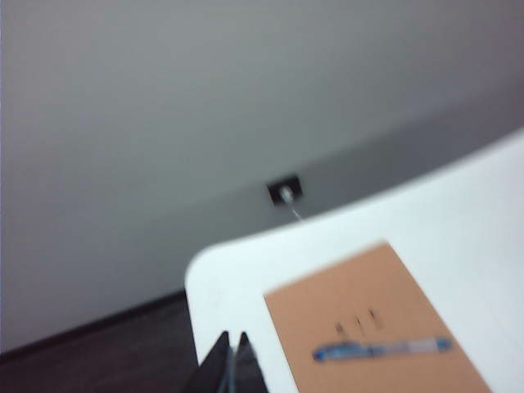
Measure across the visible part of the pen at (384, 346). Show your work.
Real size ≈ 15.1 cm
Opposite edges: (312, 353), (450, 341)
Size in the image = √((450 - 312)² + (353 - 341)²) = 139 px
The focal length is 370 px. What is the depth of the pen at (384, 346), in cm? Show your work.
Distance = focal length · real size / size in the image = 370 · 15.1 / 139 = 40.2 cm
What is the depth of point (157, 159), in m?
0.808
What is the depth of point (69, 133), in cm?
70.1
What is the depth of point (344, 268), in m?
0.489
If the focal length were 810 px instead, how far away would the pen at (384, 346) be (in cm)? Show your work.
Distance = focal length · real size / size in the image = 810 · 15.1 / 139 = 88.0 cm
